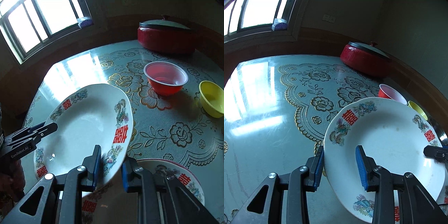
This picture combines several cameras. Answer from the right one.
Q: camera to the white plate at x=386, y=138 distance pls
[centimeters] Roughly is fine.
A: 15 cm
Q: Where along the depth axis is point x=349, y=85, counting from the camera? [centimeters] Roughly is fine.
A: 38 cm
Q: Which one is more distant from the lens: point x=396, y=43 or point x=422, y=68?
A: point x=396, y=43
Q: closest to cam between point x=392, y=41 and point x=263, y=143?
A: point x=263, y=143
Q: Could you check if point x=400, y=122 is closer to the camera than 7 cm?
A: no
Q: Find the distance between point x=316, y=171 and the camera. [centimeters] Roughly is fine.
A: 7 cm
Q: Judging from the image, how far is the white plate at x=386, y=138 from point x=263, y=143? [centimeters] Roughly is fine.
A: 20 cm
